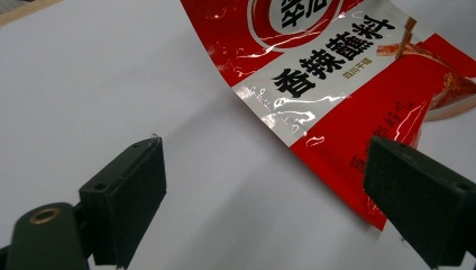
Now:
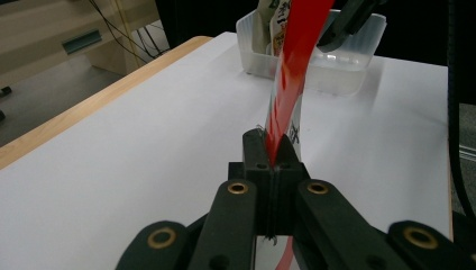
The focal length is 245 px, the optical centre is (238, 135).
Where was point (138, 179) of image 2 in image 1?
[164, 43]
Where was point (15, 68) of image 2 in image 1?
out of view
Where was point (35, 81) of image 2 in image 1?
out of view
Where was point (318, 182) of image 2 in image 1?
on the gripper
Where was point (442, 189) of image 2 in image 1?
out of view
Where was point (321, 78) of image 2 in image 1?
out of view
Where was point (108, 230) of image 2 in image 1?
[125, 87]
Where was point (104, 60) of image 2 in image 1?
out of view
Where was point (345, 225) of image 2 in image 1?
on the gripper
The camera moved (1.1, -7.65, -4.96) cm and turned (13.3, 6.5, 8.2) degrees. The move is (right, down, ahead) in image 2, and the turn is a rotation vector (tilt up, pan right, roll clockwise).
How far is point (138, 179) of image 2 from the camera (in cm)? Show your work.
Match in image 1: (164, 43)
Lens distortion: small
Without the rotation = (164, 43) rotated by (-13.3, -6.5, -8.2) degrees = (129, 114)
Parallax in y = 114 - 179 = -65 px
Pixels from centre = 114 - 135 = -21 px
Depth = (focal length × move down - pixels from centre × move ahead) / parallax = (245 × (-7.65) - (-21) × (-4.96)) / (-65) = (-1874.25 - 104.16) / (-65) = -1978.41 / (-65) = 30.4 cm
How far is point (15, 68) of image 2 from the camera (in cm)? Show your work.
Match in image 1: out of view, so can't triangulate
Depth by eye ≈ 111.2 cm
